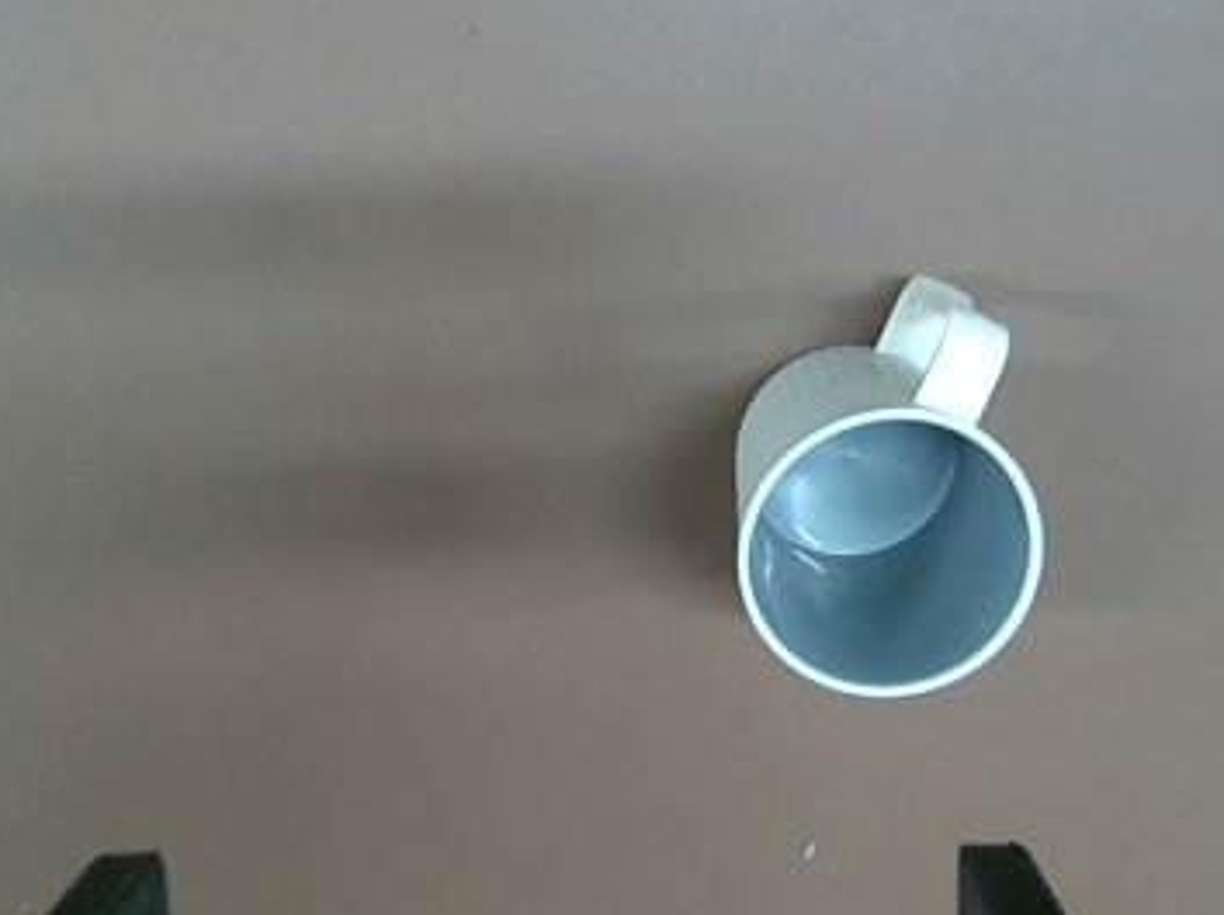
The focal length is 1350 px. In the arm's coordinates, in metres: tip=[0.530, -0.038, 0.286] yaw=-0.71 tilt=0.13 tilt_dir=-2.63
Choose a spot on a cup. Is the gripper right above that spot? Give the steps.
Cup: at (889, 535)
Going straight down, the gripper lands at: (652, 360)
Gap right in the picture ≈ 0.080 m
Gap up in the picture ≈ -0.061 m
Picture right, in the arm's axes = (cos(yaw), sin(yaw)) = (cos(-0.71), sin(-0.71)) = (0.758, -0.652)
Picture up, in the arm's axes = (-sin(yaw), cos(yaw)) = (0.652, 0.758)
Move = gap right × picture right + gap up × picture up = 0.080 × (0.758, -0.652) + (-0.061) × (0.652, 0.758) = (0.021, -0.098) m
Goal = tip + move = (0.530, -0.038) + (0.021, -0.098) = (0.551, -0.136) m
Length of the move = √(0.021² + (-0.098)²) = 0.100 m
Lined up (within 0.02 m)? 0.100 ≥ 0.02, so no
